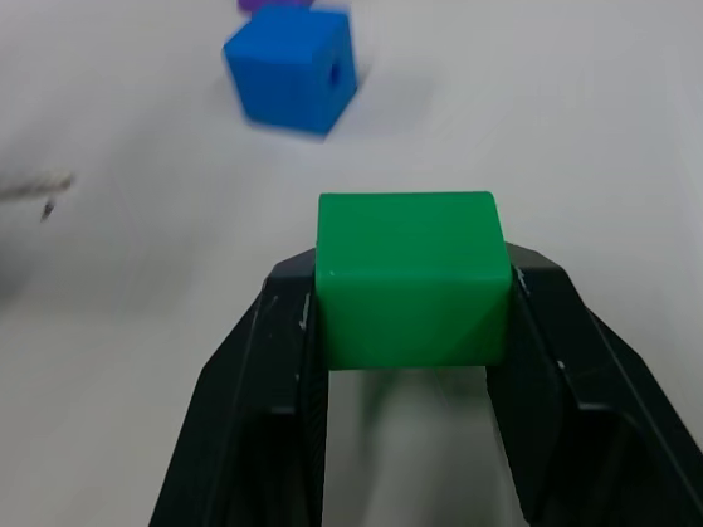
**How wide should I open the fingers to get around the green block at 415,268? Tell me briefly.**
Around 2.9 centimetres across.

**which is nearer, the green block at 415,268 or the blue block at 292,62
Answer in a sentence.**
The green block is closer.

